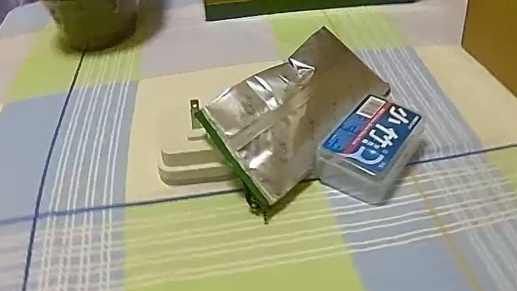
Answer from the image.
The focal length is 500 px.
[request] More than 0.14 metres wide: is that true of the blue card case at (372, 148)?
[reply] No
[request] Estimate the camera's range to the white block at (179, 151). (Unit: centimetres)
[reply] 35.2
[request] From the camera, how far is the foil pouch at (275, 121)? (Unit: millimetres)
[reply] 350
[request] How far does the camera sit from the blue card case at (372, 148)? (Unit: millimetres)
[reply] 349
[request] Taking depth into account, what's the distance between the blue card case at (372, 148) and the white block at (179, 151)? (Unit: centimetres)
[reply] 13.8
